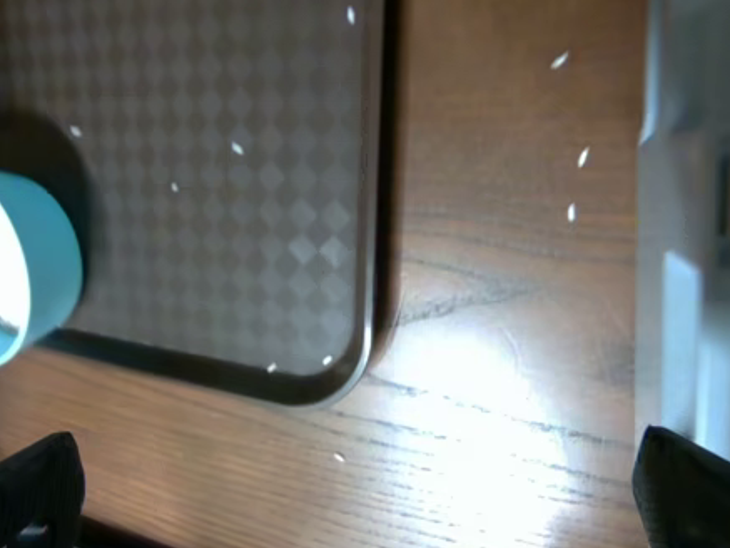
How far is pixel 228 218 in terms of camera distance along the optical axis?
0.284m

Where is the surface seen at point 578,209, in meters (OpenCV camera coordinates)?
(0.088, -0.026, 0.223)

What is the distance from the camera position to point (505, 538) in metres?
0.263

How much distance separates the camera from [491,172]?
0.233m

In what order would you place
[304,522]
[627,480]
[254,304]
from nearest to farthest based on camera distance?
1. [627,480]
2. [254,304]
3. [304,522]

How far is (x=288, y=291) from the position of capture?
27.9 centimetres

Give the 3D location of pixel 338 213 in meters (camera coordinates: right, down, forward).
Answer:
(-0.013, -0.029, 0.259)

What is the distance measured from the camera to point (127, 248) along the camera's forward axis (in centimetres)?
31.5

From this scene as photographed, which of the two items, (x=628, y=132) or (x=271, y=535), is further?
(x=271, y=535)

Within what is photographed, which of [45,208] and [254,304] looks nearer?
[254,304]

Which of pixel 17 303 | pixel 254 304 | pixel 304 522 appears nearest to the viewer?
pixel 254 304

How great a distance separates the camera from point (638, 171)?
0.692ft

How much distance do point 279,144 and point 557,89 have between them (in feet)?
0.420

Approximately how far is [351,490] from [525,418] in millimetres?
105

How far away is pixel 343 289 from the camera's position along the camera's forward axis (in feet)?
0.874

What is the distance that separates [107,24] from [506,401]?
0.932ft

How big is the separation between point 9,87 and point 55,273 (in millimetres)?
121

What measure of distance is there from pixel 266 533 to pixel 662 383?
0.247m

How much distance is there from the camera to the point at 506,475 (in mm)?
257

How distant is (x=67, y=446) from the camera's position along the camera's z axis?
0.091 metres

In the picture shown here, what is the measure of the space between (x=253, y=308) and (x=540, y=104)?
0.564 ft

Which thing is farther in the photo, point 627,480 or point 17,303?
point 17,303

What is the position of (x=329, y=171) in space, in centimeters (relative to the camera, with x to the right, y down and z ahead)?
(-1.6, -4.9, 25.7)
